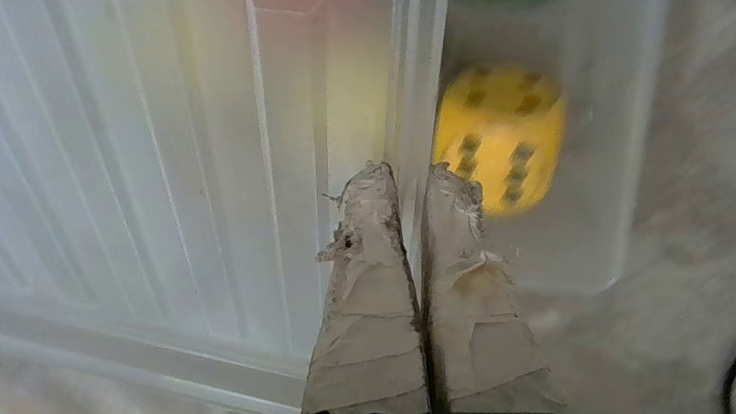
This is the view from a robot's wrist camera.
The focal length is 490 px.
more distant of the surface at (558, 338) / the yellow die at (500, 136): surface at (558, 338)
